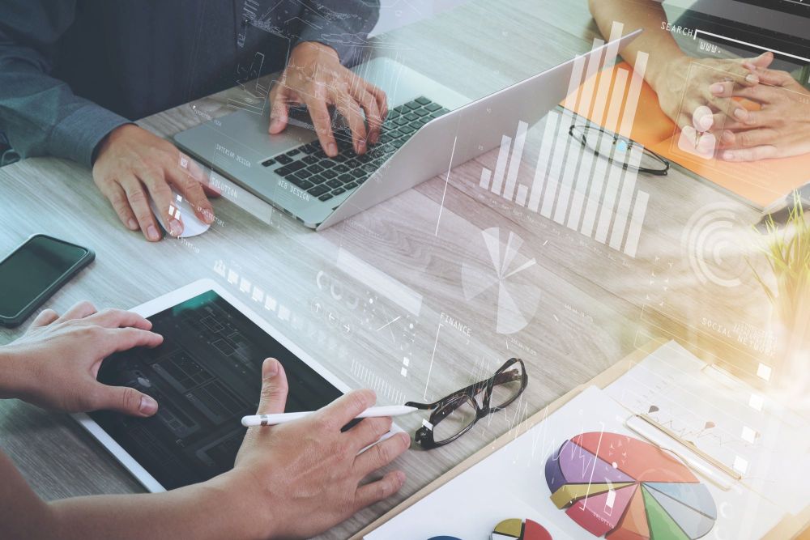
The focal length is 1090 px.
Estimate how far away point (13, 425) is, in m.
1.000
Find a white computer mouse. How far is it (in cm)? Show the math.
Location: (181, 215)
Edges: (150, 198), (204, 231)
Size in the image = √((204 - 150)² + (231 - 198)²) = 63 px
Real size ≈ 7.1 cm
Depth = focal length × real size / size in the image = 1090 × 7.1 / 63 = 122.8 cm
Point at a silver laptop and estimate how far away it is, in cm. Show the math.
Location: (388, 163)
Edges: (219, 172), (637, 33)
Size in the image = √((637 - 219)² + (172 - 33)²) = 441 px
Real size ≈ 50.5 cm
Depth = focal length × real size / size in the image = 1090 × 50.5 / 441 = 124.8 cm
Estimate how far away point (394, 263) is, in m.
1.174
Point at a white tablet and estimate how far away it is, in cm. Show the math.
Location: (200, 386)
Edges: (110, 452), (278, 330)
Size in the image = √((278 - 110)² + (452 - 330)²) = 208 px
Real size ≈ 20.2 cm
Depth = focal length × real size / size in the image = 1090 × 20.2 / 208 = 105.9 cm
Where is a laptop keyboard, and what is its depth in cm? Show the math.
Location: (346, 160)
Edges: (289, 181), (448, 110)
Size in the image = √((448 - 289)² + (181 - 110)²) = 174 px
Real size ≈ 20.2 cm
Depth = focal length × real size / size in the image = 1090 × 20.2 / 174 = 126.5 cm
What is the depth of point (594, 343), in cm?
111.3
